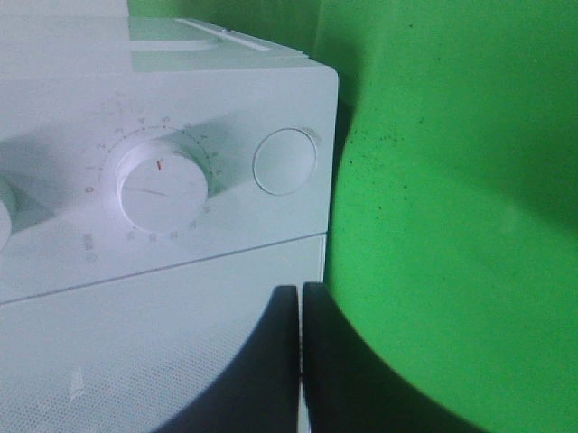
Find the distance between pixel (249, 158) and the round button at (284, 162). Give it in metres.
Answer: 0.019 metres
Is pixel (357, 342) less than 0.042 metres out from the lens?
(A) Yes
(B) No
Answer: B
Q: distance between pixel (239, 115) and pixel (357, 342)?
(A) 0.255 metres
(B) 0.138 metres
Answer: B
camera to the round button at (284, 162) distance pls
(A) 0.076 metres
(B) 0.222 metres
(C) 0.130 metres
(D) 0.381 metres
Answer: B
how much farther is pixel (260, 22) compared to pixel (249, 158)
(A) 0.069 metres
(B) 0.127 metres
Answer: B
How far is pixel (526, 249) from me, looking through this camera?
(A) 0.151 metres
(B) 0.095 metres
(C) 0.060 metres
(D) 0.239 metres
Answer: A
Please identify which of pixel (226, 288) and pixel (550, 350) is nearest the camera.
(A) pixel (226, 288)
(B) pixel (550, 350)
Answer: B
